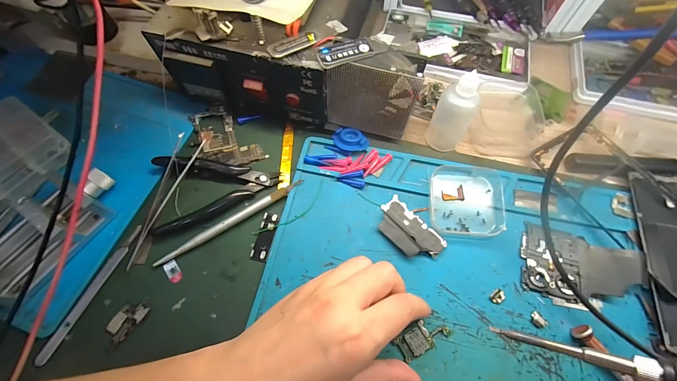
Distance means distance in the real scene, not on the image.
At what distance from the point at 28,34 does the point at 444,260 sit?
1.711ft

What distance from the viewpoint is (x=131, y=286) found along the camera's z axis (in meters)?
0.24

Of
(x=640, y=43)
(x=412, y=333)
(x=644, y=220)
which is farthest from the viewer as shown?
(x=640, y=43)

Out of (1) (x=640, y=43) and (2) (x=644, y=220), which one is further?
(1) (x=640, y=43)

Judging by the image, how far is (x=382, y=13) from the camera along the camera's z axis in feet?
1.25

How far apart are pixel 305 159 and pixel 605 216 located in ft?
0.92

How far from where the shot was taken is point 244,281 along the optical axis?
9.69 inches

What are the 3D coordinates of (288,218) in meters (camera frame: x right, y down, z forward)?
(-0.046, 0.025, 0.266)

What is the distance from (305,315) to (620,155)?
1.062 ft

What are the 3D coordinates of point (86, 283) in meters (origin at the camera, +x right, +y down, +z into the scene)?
(-0.210, 0.078, 0.241)

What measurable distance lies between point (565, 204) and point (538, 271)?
0.07m

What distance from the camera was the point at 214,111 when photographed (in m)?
0.31

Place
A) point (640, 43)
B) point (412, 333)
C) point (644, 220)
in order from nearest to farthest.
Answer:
point (412, 333), point (644, 220), point (640, 43)

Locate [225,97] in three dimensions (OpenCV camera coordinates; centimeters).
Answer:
(-11.2, -9.2, 28.6)

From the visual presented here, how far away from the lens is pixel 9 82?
1.061 feet

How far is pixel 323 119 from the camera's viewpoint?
290mm

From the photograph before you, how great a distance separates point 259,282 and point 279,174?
10.3 centimetres

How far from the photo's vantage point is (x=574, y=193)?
10.59 inches

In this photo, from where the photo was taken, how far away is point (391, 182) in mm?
278

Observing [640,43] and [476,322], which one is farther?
[640,43]

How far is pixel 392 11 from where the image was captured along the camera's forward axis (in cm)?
37.4

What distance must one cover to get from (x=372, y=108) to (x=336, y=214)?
4.08 inches

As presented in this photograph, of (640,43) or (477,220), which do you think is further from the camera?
(640,43)
